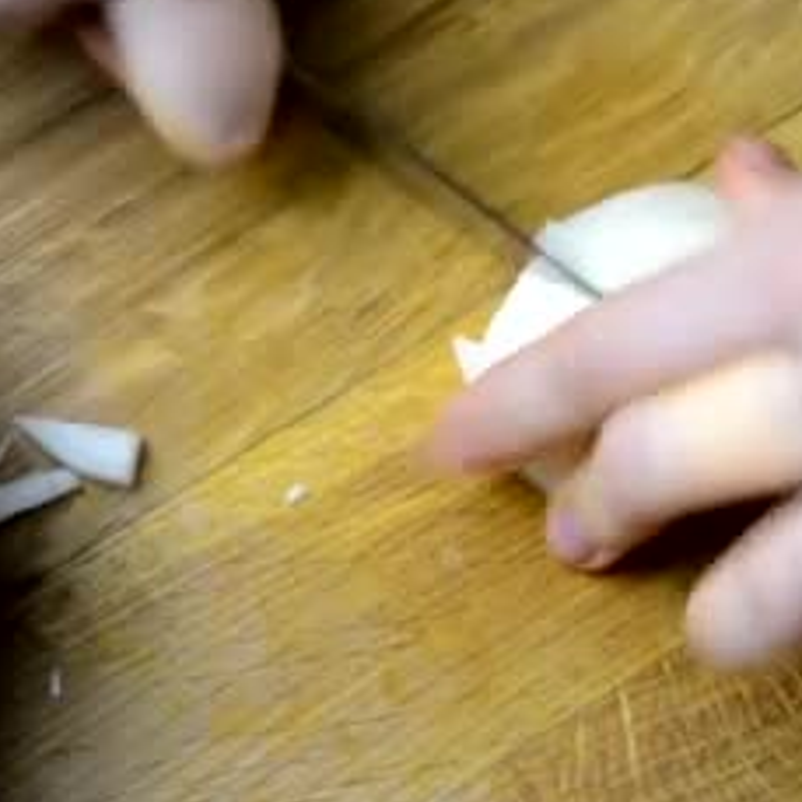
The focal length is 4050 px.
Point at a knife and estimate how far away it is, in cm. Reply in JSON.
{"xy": [425, 176], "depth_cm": 73.7}
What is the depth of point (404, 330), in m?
0.738
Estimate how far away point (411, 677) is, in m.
0.725
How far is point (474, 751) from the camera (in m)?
0.724
